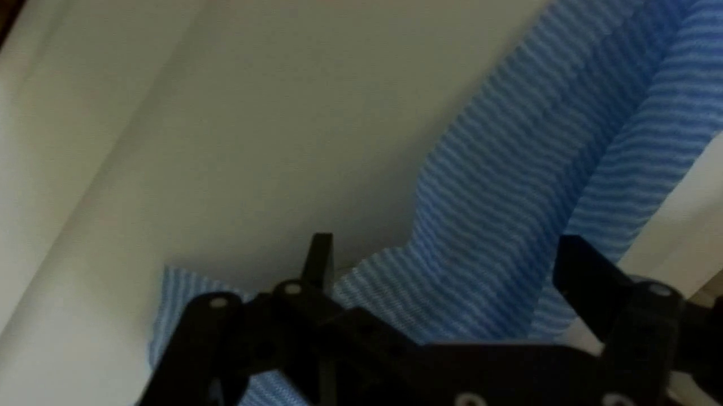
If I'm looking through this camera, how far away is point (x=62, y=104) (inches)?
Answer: roughly 7.5 inches
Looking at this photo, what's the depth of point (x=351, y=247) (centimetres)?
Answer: roughly 24.1 centimetres
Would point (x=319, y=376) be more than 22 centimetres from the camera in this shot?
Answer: nope
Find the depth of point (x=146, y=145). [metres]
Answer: roughly 0.202 metres
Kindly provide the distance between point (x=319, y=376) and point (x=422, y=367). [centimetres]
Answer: roughly 3.2 centimetres
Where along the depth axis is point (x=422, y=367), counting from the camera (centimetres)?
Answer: roughly 7.7 centimetres
